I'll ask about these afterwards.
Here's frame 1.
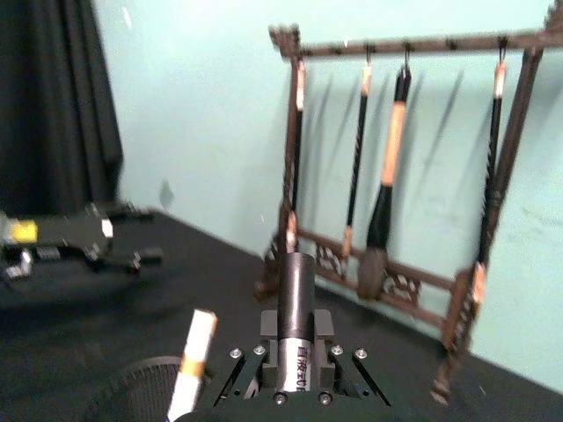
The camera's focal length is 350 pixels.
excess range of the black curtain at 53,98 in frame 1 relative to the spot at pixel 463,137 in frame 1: 46.8 cm
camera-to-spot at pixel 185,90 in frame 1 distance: 69.7 cm
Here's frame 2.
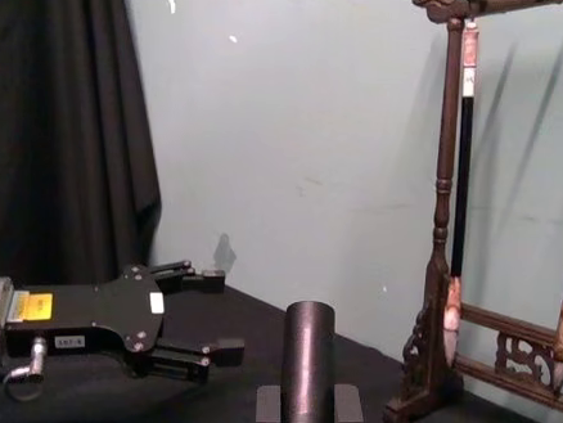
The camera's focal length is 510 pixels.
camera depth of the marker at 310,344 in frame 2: 16.1 cm
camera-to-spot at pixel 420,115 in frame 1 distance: 39.4 cm
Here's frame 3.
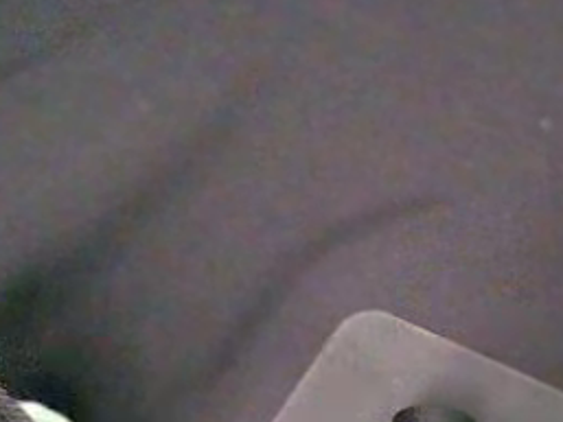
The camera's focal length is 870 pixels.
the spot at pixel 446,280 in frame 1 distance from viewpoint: 35.6 cm
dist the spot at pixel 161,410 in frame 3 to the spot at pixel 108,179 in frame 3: 8.0 cm
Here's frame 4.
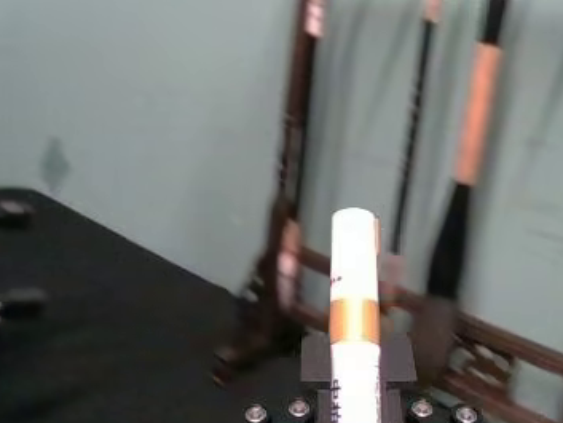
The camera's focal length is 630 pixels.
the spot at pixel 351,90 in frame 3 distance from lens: 28.0 cm
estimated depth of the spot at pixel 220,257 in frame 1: 61.8 cm
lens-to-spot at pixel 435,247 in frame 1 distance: 41.2 cm
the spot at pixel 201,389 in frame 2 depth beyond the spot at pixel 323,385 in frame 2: 32.5 cm
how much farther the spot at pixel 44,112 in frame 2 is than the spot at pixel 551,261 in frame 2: 48.0 cm
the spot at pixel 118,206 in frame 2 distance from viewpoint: 91.9 cm
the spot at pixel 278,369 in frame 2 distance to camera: 51.4 cm
